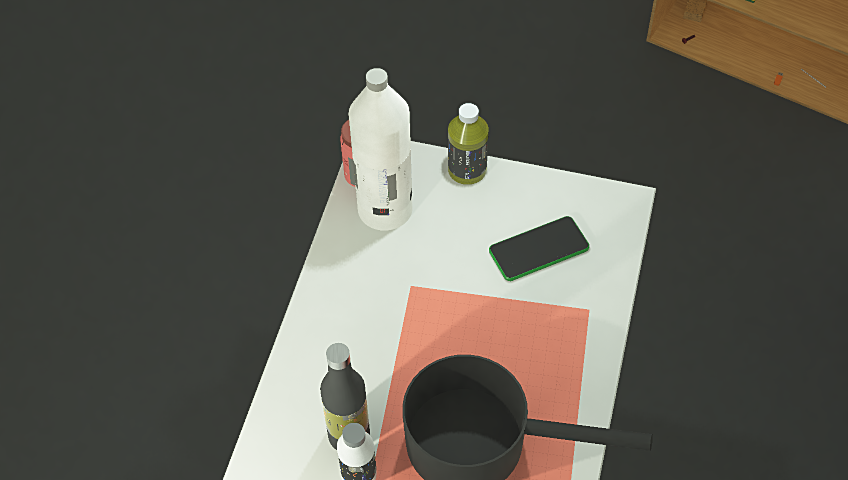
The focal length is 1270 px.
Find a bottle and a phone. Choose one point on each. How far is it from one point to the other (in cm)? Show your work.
Bottle: at (356, 454), depth ≈ 166.9 cm
Phone: at (538, 248), depth ≈ 196.6 cm
Offset in the image plane ≈ 37.9 cm
Depth offset = 196.6 − 166.9 = 29.7 cm
Total distance = √(offset in the image plane² + depth offset²) = √(37.9² + 29.7²) = 48.2 cm
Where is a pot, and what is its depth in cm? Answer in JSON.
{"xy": [481, 421], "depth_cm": 180.1}
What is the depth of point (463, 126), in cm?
195.7
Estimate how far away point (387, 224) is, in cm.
198.7
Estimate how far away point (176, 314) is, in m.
2.930
